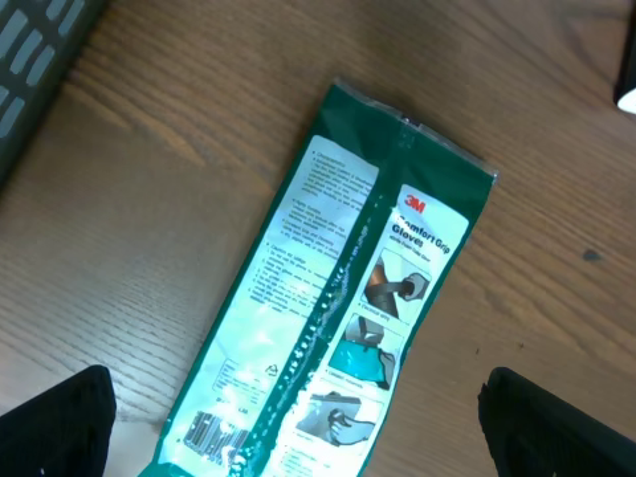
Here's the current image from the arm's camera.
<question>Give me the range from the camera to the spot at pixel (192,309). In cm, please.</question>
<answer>31.3 cm.</answer>
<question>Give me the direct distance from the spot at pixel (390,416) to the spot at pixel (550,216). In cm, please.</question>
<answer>20.9 cm.</answer>
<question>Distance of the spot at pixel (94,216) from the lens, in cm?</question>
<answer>30.1 cm.</answer>
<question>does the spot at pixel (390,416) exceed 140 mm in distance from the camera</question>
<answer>Yes.</answer>
